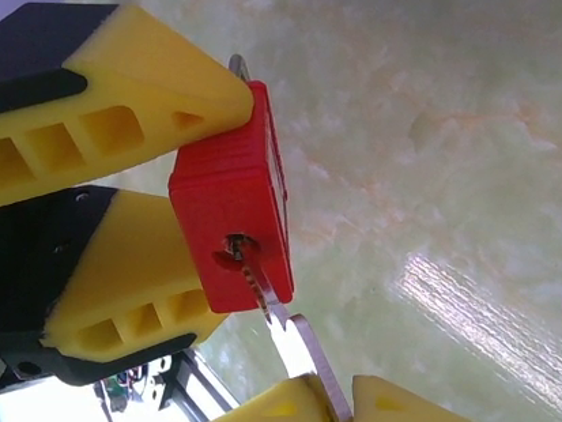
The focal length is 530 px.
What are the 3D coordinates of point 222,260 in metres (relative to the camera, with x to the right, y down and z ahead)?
(-0.013, 0.011, 0.118)

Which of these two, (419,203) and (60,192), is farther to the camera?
(419,203)

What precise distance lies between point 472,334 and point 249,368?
0.18m

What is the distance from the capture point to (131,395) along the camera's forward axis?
50.2cm

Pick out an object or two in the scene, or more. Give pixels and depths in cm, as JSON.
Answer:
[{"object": "padlock", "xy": [233, 199], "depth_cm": 10.7}, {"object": "key", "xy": [312, 355], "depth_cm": 8.7}]

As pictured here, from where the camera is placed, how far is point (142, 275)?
0.14 m

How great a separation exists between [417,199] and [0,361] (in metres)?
0.20

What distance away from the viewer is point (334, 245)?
0.32 metres

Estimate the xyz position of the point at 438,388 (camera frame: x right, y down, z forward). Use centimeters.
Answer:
(8.4, 9.4, 27.7)

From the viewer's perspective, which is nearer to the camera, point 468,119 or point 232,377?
point 468,119

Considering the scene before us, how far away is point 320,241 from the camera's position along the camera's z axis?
33.0 centimetres

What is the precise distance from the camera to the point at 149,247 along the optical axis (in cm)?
15.1

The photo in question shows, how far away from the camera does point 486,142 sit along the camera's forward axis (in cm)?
24.8

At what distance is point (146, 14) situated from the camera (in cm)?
12.5

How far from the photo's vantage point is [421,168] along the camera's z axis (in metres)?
0.28

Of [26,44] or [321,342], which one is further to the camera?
[321,342]

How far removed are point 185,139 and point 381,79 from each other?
7.74 inches

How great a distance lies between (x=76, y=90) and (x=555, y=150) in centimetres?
20.1
